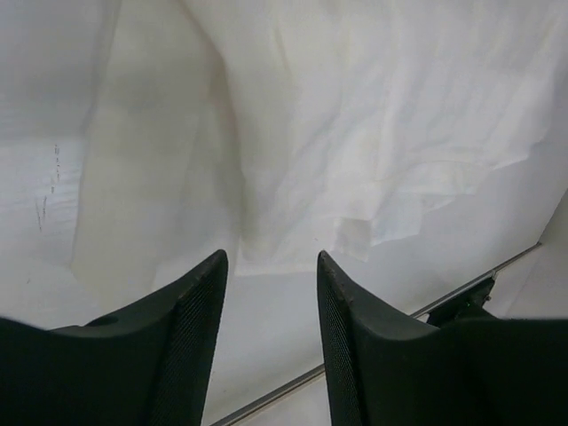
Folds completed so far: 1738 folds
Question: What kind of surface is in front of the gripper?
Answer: It is a smooth, pale, flat surface with a straight edge, like a tabletop.

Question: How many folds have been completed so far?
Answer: 1738 folds

Question: Tell me if the clothing at (373, 133) is beyond 6 in from the camera.
Answer: Yes

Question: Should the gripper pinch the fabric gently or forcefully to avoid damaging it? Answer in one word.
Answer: Gently

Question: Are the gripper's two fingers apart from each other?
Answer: Yes, there is a gap between them.

